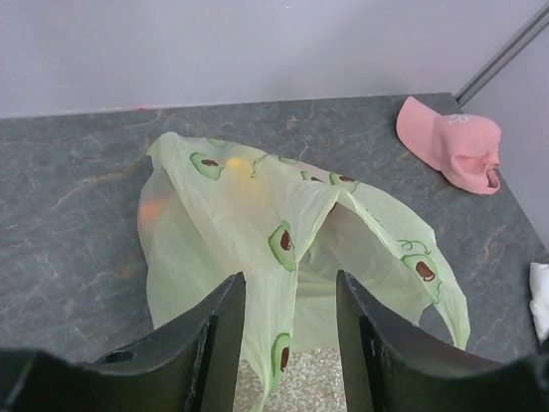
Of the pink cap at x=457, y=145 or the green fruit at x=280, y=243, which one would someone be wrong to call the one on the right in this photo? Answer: the green fruit
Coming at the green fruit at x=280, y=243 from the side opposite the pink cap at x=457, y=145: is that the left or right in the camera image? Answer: left
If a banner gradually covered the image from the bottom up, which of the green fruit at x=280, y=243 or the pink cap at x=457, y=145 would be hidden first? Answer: the green fruit
